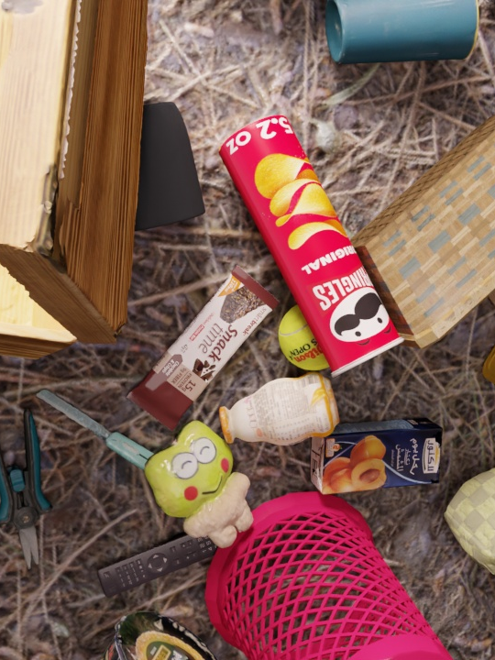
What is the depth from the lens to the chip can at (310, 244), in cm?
72.6
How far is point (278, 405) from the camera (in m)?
0.76
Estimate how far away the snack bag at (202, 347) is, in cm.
78.1
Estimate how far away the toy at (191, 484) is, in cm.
77.7
